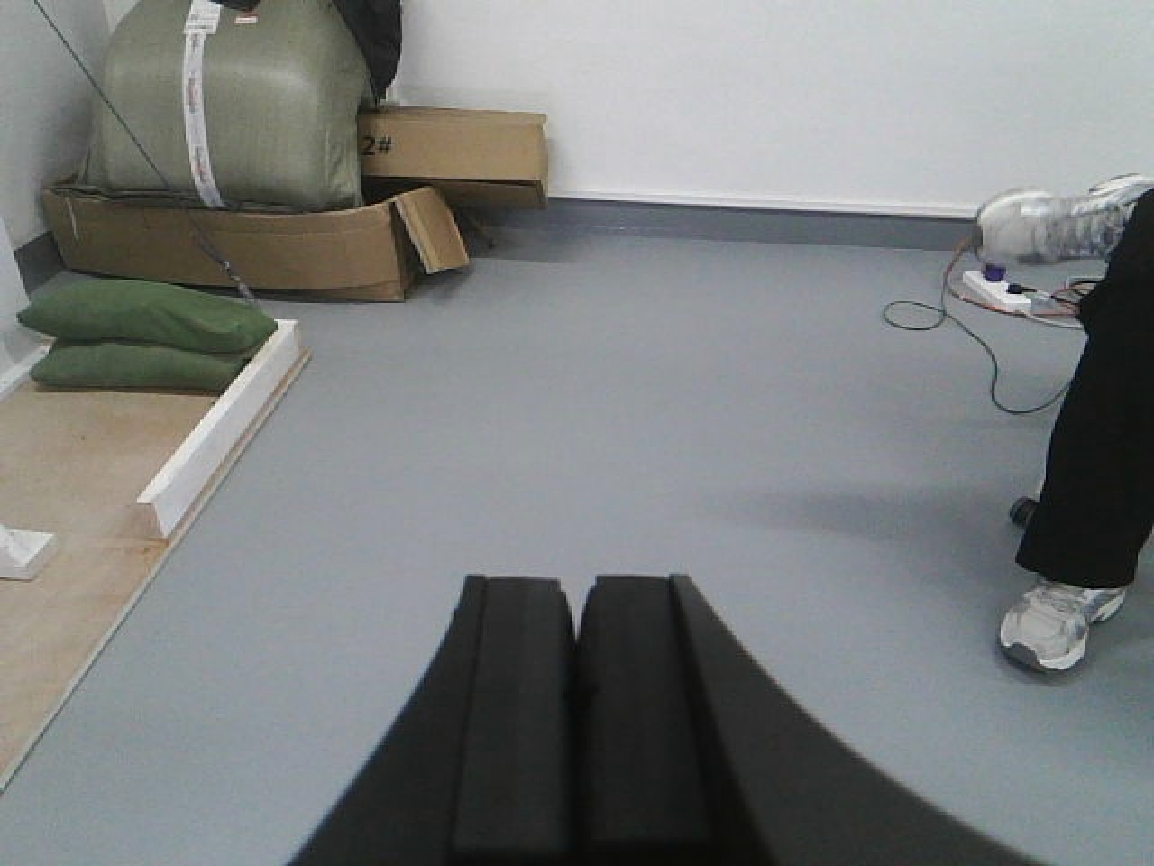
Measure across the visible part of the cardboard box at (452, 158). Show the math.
Real size: about 26.2 cm
Edges: (451, 204), (455, 108)
Size in pixels = sqrt((455 - 451)^2 + (204 - 108)^2) = 96 px
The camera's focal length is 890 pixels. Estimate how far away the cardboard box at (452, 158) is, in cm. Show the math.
Distance from the camera = focal length * real size / size in pixels = 890 * 26.2 / 96 = 242.9 cm
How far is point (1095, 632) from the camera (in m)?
1.38
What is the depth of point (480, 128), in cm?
239.7
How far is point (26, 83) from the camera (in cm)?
227.5
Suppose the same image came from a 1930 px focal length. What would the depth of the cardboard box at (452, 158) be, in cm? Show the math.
Distance from the camera = focal length * real size / size in pixels = 1930 * 26.2 / 96 = 526.7 cm
